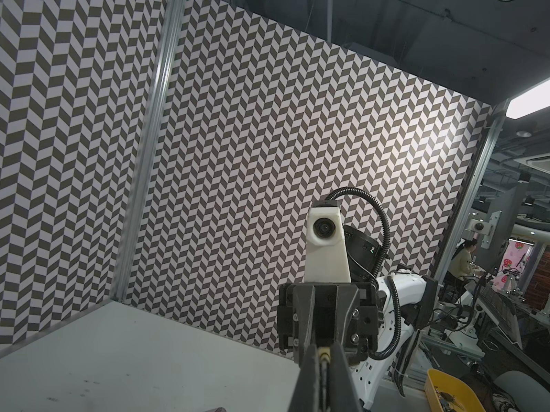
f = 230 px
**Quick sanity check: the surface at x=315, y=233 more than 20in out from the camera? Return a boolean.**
false

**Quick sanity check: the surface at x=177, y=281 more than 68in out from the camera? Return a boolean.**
false

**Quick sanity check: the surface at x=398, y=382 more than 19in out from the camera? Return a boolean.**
true

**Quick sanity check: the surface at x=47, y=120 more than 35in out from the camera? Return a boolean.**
false

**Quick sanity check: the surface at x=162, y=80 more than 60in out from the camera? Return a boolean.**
false

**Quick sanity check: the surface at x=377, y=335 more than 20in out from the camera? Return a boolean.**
false

